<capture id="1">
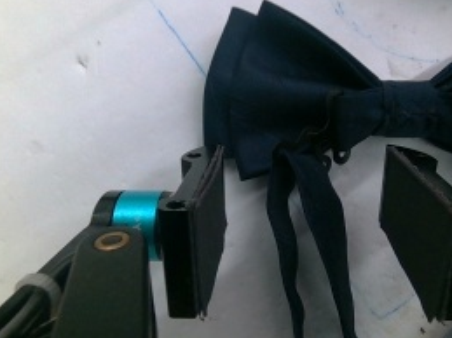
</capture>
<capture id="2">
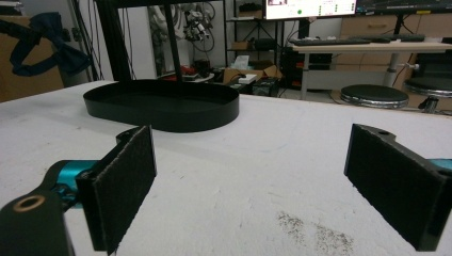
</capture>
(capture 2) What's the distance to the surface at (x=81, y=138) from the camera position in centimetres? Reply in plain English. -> I'd say 31.8 centimetres.
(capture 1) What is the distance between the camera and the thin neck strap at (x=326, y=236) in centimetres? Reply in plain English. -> I'd estimate 9.1 centimetres.
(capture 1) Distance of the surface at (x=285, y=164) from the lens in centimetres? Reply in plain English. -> 9.0 centimetres.
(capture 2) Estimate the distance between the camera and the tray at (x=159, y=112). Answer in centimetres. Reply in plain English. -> Roughly 31.7 centimetres from the viewpoint.
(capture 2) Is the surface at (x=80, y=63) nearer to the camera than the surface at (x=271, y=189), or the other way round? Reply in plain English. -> That would be the surface at (x=271, y=189).
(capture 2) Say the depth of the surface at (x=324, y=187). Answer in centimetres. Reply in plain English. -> 20.5 centimetres from the camera.
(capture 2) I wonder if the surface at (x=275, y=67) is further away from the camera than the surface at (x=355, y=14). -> yep
